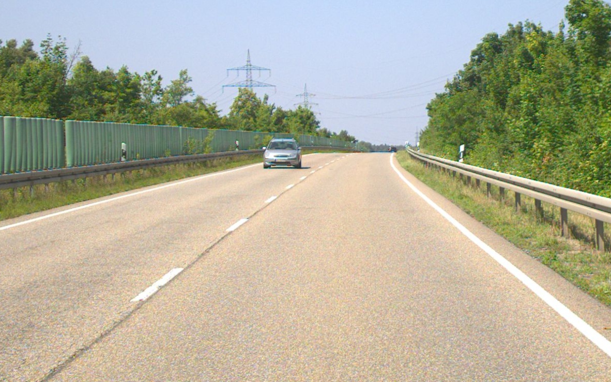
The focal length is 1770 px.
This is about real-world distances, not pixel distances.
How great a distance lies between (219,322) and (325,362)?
8.50ft

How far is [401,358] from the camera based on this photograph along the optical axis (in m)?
12.1

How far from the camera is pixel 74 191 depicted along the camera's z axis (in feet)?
130

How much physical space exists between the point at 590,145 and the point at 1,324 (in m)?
39.4

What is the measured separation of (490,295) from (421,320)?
99.8 inches

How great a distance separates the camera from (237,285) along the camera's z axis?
17799 millimetres

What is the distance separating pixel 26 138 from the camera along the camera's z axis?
126ft

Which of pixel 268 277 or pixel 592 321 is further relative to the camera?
pixel 268 277

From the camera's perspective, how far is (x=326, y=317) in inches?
582

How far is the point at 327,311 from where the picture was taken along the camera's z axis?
50.1ft

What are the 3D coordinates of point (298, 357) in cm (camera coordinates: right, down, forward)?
(-5, 114, 1223)

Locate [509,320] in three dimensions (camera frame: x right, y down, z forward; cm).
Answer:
(169, 107, 1466)

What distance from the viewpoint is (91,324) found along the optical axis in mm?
14173

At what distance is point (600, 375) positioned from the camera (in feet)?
37.3

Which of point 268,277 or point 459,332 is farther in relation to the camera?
point 268,277

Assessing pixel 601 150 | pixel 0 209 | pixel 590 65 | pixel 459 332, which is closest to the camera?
pixel 459 332

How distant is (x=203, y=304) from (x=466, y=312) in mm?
2360

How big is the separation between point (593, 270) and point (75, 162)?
25.8m

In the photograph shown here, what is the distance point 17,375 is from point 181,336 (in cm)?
226

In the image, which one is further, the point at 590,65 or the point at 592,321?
the point at 590,65

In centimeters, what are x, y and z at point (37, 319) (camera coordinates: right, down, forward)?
(-219, 104, 1462)

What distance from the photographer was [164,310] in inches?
600

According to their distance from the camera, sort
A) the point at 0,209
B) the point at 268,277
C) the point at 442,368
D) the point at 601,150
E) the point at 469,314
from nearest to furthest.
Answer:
the point at 442,368 → the point at 469,314 → the point at 268,277 → the point at 0,209 → the point at 601,150
